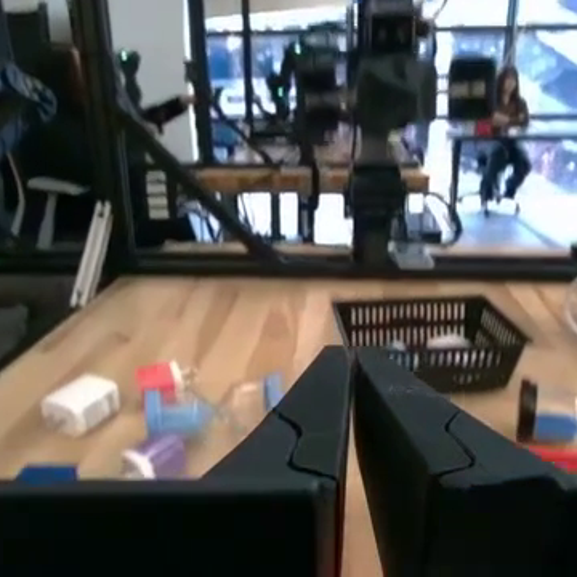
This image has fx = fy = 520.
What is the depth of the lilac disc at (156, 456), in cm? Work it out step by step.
Real span ≈ 3.9 cm
Endpoints: (124, 456), (185, 456)
Apparent span = 185 - 124 = 61 px
Distance = focal length × real span / apparent span = 520 × 3.9 / 61 = 33.2 cm
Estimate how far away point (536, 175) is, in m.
4.173
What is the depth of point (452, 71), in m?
0.492
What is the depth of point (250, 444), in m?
0.065
